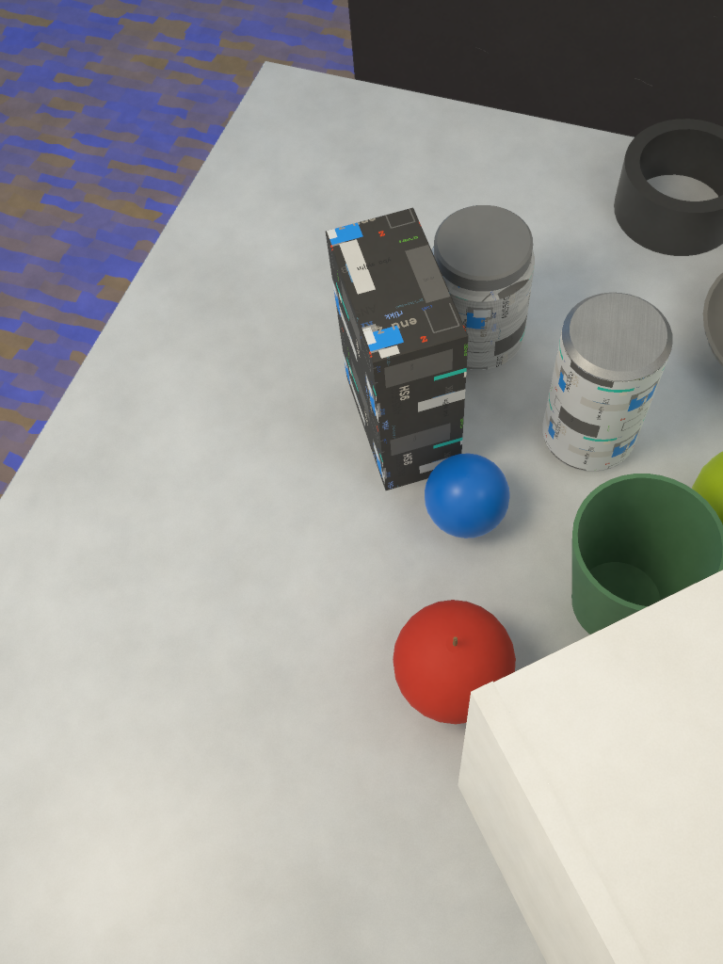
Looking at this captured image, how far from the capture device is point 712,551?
53.1cm

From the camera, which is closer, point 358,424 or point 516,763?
point 516,763

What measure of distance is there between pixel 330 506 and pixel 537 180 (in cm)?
34.5

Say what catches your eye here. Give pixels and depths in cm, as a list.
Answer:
- can (604, 379): 55.4 cm
- ball (467, 495): 59.5 cm

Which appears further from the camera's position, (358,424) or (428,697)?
(358,424)

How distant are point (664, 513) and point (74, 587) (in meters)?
0.392

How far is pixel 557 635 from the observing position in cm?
60.4

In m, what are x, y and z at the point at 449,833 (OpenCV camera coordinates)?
(0.052, 0.209, 0.553)

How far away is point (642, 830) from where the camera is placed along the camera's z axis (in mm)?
345

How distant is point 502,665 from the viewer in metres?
0.540

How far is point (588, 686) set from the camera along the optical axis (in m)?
0.370

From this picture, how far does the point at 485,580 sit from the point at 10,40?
182.7 centimetres

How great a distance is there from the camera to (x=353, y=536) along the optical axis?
646mm

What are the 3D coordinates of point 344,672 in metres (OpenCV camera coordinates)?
(-0.011, 0.123, 0.603)

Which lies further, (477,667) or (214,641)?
(214,641)

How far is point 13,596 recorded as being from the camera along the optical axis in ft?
2.109

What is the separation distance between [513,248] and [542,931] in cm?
41.0

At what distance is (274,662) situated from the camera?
1.997 ft
